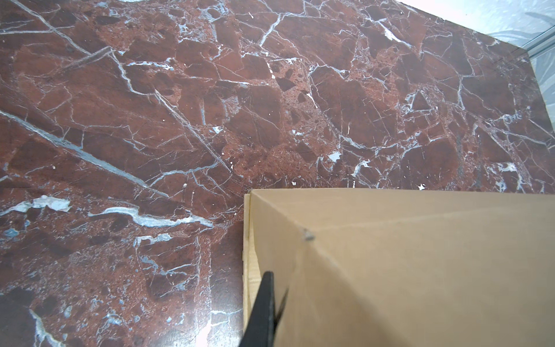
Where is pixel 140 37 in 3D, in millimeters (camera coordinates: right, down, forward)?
(-188, -174, 268)

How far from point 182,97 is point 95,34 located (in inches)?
5.27

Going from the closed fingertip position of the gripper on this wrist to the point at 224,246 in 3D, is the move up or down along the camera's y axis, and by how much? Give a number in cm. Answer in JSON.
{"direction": "down", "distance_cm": 3.0}

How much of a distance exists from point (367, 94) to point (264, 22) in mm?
210

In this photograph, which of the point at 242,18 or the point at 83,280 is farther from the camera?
the point at 242,18

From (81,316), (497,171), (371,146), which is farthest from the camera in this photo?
(497,171)

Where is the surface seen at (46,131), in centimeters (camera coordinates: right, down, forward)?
(-25.5, -4.2, 21.5)

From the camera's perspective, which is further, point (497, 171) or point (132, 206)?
point (497, 171)

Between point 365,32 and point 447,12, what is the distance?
10.59 inches

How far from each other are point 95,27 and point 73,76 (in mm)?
74

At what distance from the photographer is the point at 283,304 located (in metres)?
0.071

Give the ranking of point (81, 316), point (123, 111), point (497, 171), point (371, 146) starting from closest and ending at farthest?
point (81, 316) < point (123, 111) < point (371, 146) < point (497, 171)

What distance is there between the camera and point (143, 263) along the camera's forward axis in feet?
0.677

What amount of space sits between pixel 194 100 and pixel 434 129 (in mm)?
413

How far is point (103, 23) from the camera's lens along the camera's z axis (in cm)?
26.1

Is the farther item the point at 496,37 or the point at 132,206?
the point at 496,37

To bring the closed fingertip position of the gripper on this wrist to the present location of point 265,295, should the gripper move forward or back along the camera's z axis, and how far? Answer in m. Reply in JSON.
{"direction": "back", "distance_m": 0.017}

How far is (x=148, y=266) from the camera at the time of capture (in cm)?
20.7

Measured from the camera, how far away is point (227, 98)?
0.276m

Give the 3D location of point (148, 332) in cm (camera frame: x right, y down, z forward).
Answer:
(-12.8, 14.9, 19.3)

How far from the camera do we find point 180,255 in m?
0.216

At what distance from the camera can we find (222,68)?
28.6cm

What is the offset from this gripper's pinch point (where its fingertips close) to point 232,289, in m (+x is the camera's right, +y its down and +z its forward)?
(-0.049, 0.073, 0.126)

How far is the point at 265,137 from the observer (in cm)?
27.5

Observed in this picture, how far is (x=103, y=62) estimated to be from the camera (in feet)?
0.814

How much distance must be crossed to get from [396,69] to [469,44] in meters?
0.254

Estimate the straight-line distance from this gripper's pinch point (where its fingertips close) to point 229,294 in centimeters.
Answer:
15.4
